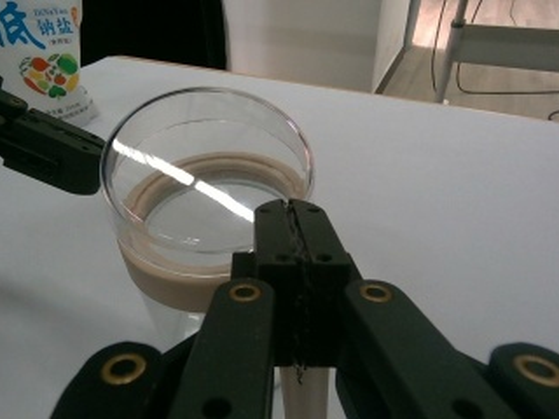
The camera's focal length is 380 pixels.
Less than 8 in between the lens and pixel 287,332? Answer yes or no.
Yes
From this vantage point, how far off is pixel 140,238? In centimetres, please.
11 cm
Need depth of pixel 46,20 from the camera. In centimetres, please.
34 cm
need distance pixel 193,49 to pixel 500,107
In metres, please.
1.45 m
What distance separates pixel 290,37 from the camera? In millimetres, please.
1723 mm
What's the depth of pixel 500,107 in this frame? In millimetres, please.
1857 mm
